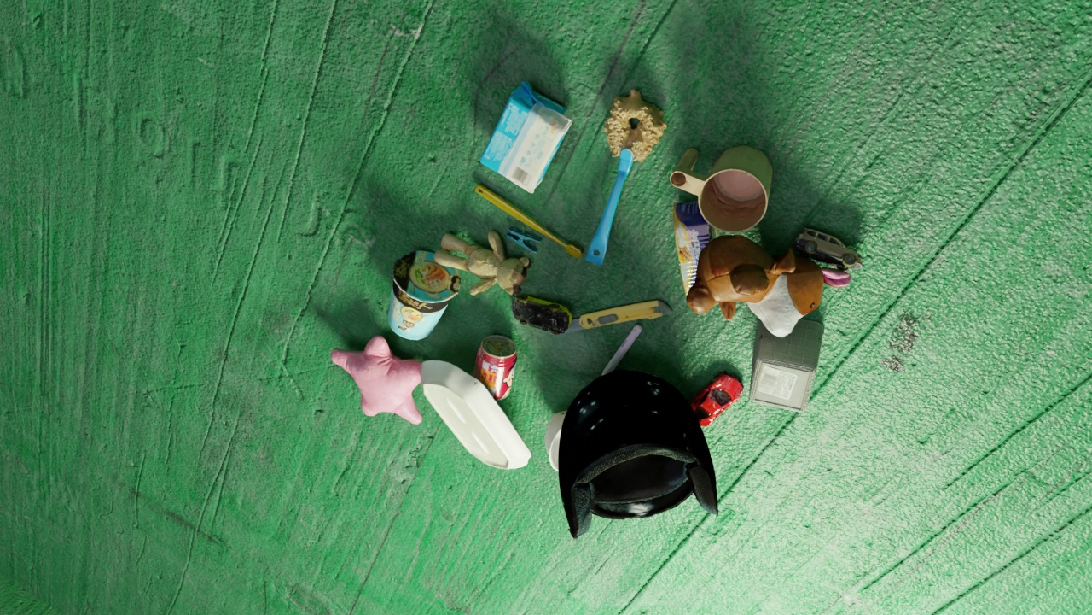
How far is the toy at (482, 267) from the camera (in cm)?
122.5
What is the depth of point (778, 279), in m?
0.96
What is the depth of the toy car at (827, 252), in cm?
103.3
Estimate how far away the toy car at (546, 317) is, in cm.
124.4
